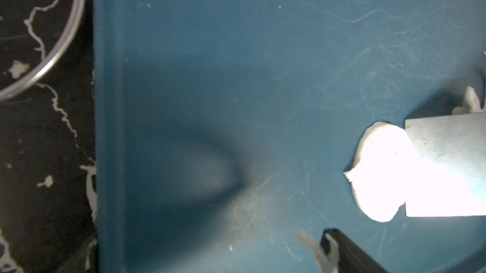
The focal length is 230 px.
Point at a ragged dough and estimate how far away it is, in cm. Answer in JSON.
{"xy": [382, 174], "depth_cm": 15.5}
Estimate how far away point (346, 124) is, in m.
0.14
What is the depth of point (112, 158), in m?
0.10
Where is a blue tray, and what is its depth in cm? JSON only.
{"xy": [282, 29], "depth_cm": 12.3}
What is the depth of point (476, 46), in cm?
19.9
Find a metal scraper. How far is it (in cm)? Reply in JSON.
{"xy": [485, 153], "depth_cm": 16.0}
